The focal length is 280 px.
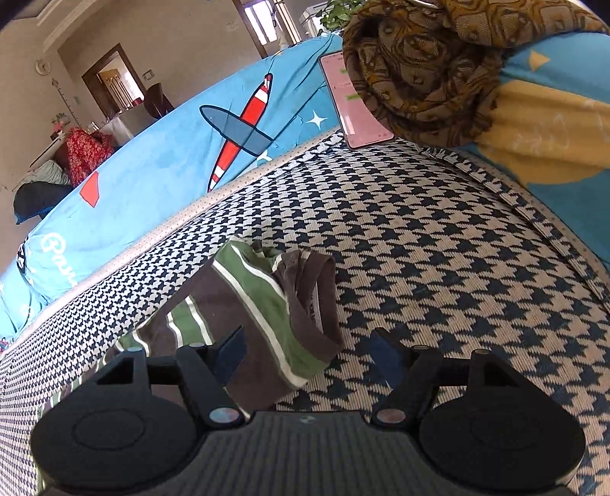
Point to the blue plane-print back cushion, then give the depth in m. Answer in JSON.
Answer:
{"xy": [229, 126], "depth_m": 0.400}

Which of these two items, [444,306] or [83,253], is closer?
[444,306]

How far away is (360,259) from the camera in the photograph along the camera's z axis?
237 millimetres

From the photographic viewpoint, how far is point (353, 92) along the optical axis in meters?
0.37

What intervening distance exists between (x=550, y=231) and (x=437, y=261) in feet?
0.34

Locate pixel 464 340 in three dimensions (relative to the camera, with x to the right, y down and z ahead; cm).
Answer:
(9.9, 4.7, 15.4)

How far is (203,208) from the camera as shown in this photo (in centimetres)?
42.6

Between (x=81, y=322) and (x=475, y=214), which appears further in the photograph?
(x=81, y=322)

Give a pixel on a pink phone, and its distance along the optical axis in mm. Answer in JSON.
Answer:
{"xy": [355, 111], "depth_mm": 379}

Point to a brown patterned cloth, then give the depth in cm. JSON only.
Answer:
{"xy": [439, 57], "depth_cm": 15.7}

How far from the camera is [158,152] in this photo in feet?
1.33

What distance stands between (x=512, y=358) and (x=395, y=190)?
201 mm

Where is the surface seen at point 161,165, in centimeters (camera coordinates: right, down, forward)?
(-24.5, -16.9, 41.5)

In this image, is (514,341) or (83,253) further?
(83,253)

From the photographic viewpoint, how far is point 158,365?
0.257 ft

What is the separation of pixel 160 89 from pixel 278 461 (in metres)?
2.76

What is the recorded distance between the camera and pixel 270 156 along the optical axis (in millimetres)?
427

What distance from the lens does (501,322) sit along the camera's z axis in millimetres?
149

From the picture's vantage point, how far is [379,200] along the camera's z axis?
276 millimetres

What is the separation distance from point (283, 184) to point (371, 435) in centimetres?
36.7
